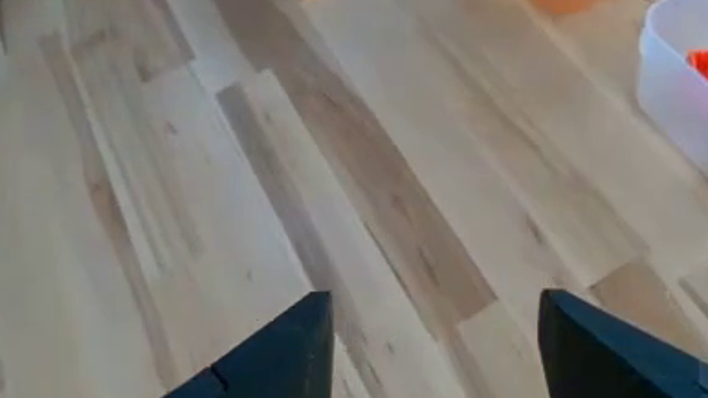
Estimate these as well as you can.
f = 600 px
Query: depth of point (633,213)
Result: 33.8 centimetres.
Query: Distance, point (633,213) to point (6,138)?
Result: 42.9 centimetres.
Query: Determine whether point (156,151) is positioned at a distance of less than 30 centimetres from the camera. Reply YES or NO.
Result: NO.
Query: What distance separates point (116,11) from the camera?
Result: 48.7 centimetres.
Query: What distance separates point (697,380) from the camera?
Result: 6.7 centimetres.
